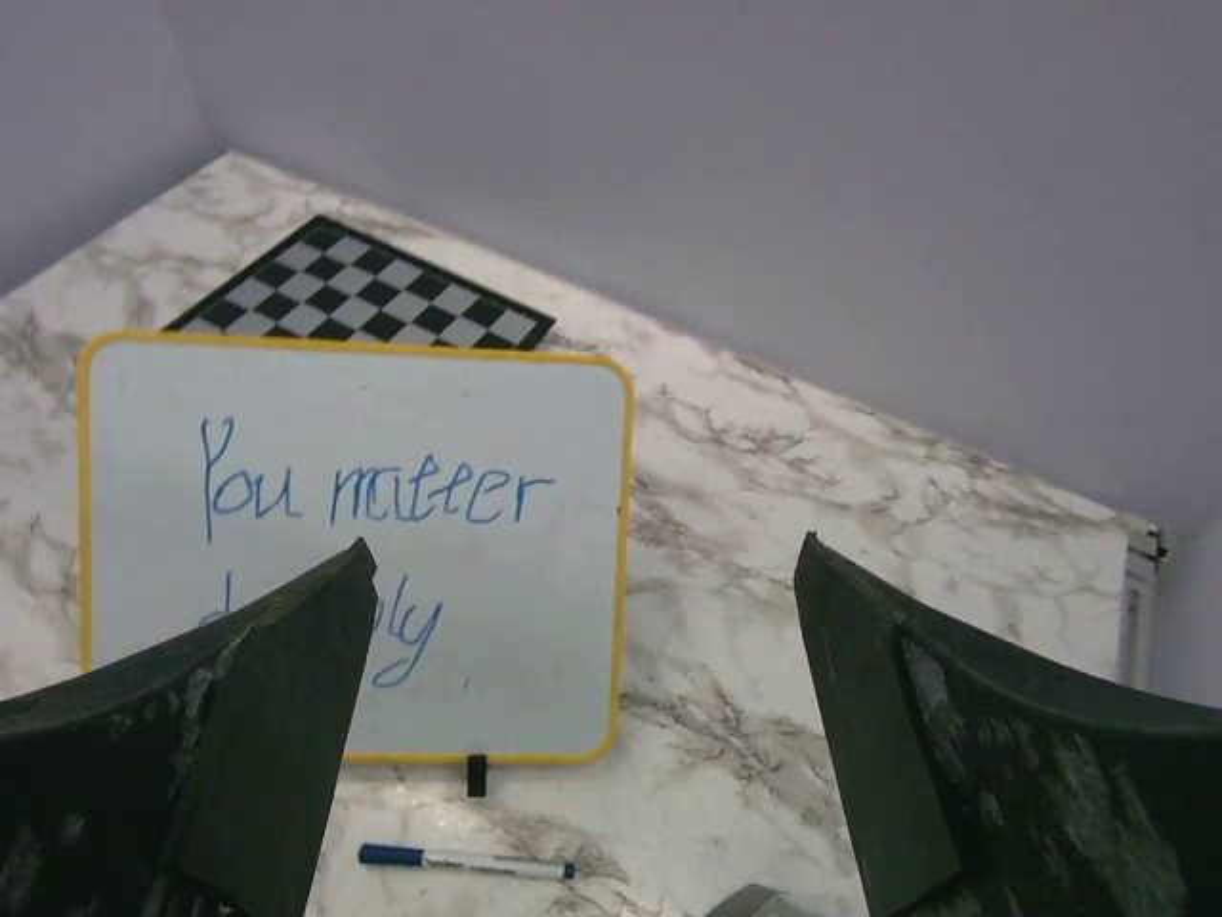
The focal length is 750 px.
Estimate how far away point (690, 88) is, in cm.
62.7
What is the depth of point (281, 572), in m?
0.487
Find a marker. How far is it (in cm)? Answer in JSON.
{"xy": [375, 854], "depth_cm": 49.0}
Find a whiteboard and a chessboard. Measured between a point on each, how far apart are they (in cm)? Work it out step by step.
Whiteboard: at (239, 457), depth ≈ 47.7 cm
Chessboard: at (329, 281), depth ≈ 78.5 cm
Offset in the image plane ≈ 19.6 cm
Depth offset = 78.5 − 47.7 = 30.8 cm
Straight-line distance = √(offset in the image plane² + depth offset²) = √(19.6² + 30.8²) = 36.5 cm
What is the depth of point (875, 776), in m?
0.108
